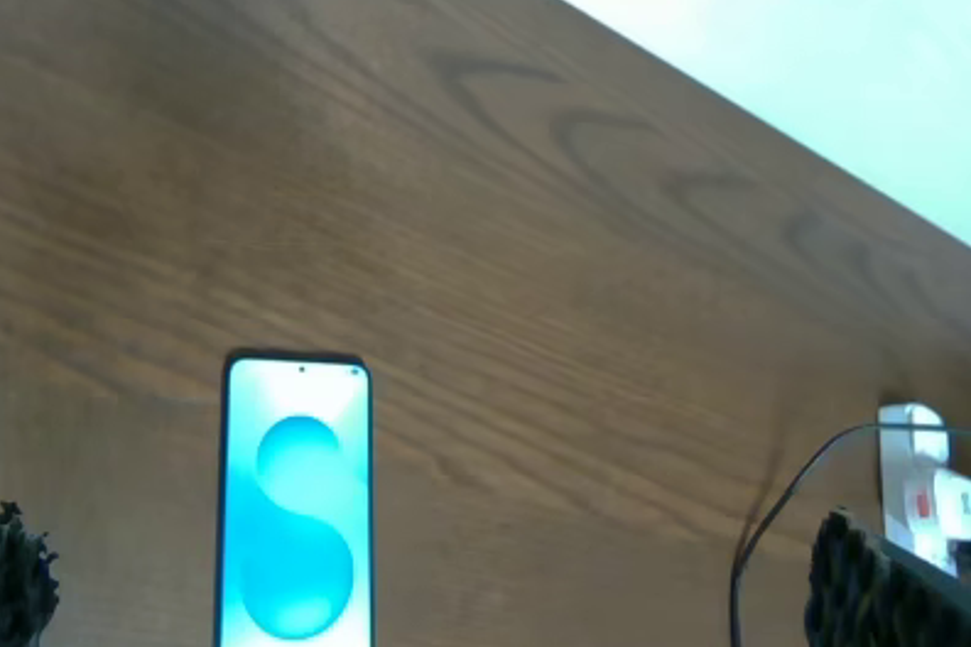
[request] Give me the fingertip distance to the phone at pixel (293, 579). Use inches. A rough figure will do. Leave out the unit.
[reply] 12
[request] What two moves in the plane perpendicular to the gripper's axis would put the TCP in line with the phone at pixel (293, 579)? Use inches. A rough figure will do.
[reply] 3 left, 8 down
